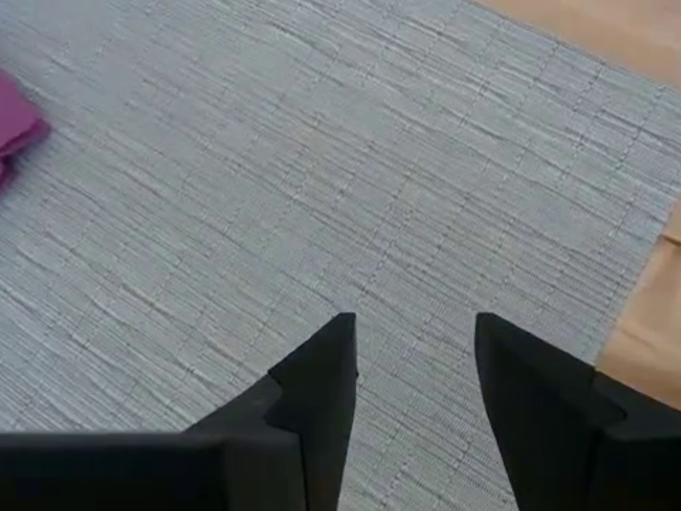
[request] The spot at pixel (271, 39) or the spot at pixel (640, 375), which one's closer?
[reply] The spot at pixel (640, 375).
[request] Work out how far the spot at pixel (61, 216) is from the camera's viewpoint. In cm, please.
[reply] 26.2 centimetres.
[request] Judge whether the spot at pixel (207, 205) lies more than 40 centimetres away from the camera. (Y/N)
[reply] N.
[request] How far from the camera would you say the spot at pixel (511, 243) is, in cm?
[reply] 21.5 centimetres.
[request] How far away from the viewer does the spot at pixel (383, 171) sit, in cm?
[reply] 23.3 centimetres.
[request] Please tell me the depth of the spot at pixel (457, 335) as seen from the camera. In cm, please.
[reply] 21.2 centimetres.
